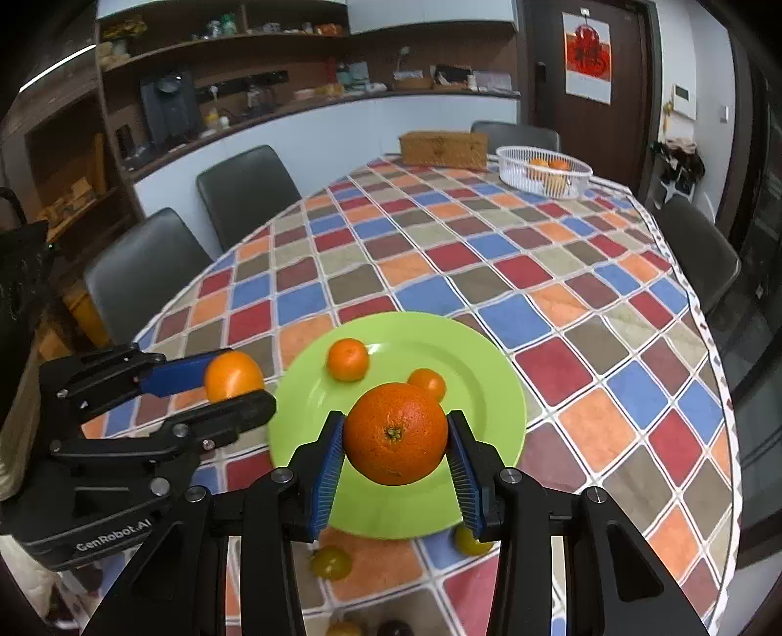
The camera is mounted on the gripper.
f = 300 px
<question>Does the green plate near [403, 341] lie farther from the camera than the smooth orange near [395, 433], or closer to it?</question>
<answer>Farther</answer>
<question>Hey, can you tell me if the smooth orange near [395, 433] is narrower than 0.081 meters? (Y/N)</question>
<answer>Y</answer>
